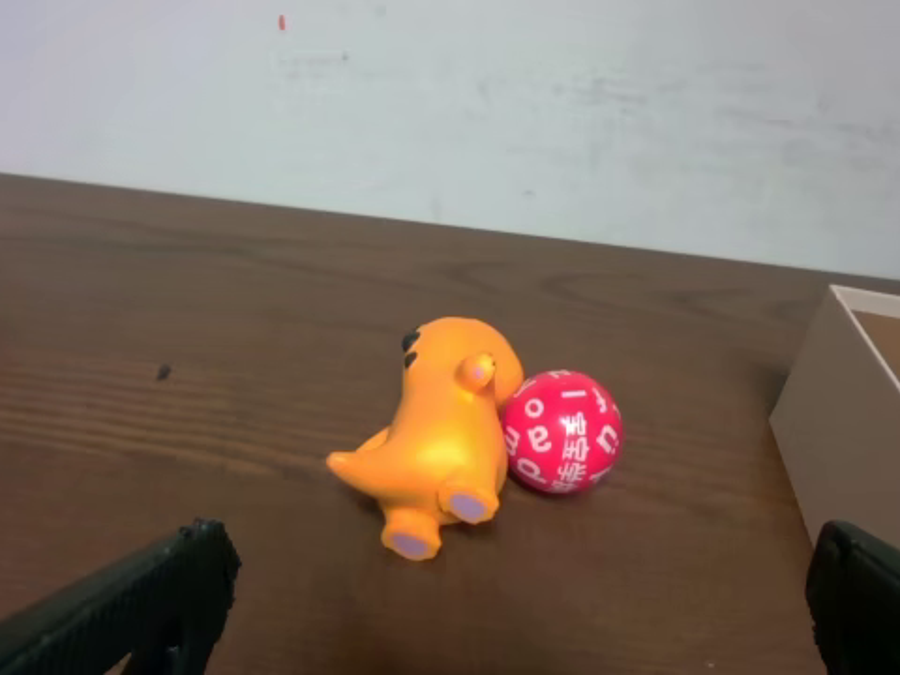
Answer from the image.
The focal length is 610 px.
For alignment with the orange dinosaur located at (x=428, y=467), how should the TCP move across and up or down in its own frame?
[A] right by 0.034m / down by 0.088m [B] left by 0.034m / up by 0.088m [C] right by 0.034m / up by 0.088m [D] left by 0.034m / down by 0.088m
D
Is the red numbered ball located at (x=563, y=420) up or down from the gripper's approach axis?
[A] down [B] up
A
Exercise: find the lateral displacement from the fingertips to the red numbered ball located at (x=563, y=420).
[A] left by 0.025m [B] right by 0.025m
B
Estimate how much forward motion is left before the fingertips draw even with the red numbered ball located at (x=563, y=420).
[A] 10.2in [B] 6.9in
B
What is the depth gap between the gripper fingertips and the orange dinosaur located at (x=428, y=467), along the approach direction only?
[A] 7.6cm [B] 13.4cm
B
